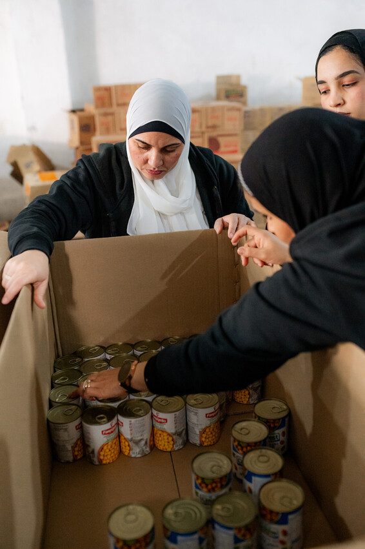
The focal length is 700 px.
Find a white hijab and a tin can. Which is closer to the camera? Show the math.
White hijab: at (179, 181), depth ~ 183.9 cm
Tin can: at (281, 515), depth ~ 111.3 cm
Comparison: 111.3 < 183.9
Answer: tin can
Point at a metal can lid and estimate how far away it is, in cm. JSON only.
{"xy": [130, 522], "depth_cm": 108.8}
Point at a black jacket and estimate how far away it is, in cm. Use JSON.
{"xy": [113, 199], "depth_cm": 176.9}
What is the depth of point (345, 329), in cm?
101.8
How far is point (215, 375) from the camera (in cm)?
112.9
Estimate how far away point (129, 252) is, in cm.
157.1
